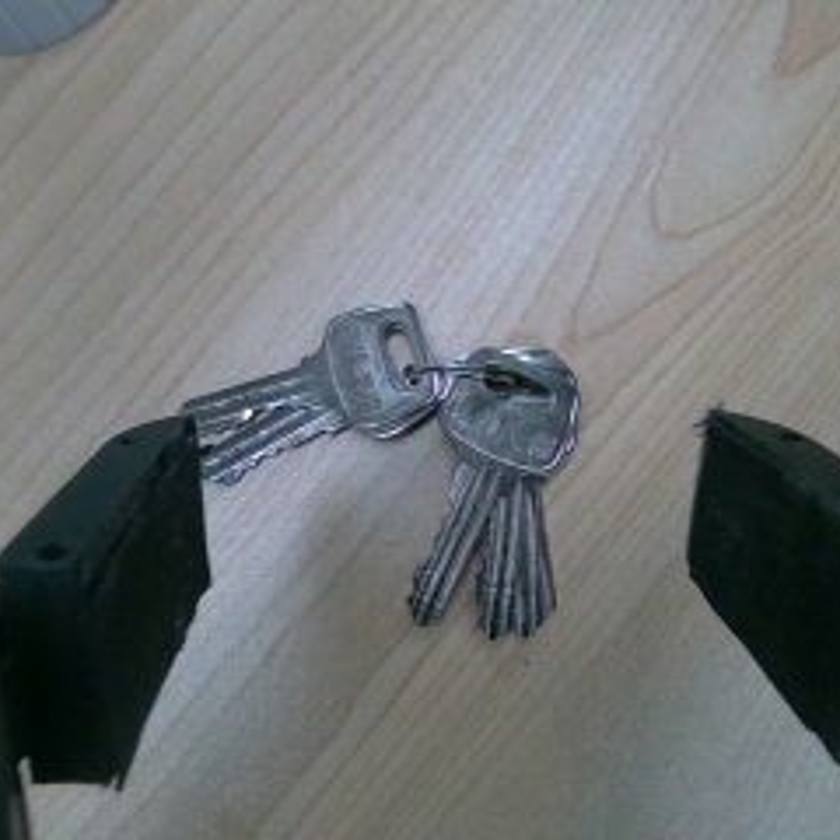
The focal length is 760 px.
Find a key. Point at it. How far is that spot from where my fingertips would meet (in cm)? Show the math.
Where the fingertips would meet: at (436, 470), depth ≈ 11.4 cm
Key: at (512, 404), depth ≈ 14.5 cm
Ahead = object depth - fingertip depth = 14.5 - 11.4 = 3.1 cm
Right of the fingertips ≈ 1.7 cm
Down from the fingertips ≈ -1.1 cm
Straight-line distance = sqrt(ahead^2 + right^2 + down^2) = sqrt(3.1^2 + 1.7^2 + (-1.1)^2) = 3.7 cm
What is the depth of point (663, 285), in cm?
14.8
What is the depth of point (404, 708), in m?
0.140
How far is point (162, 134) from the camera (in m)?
0.162
